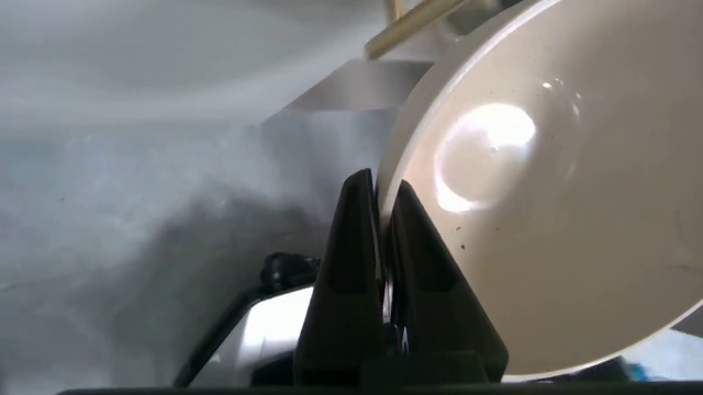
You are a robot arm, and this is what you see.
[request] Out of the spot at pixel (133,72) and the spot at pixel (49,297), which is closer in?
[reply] spot at pixel (133,72)
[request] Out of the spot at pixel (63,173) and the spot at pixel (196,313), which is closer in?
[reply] spot at pixel (63,173)
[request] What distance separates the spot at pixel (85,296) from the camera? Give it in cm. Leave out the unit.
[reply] 62.7
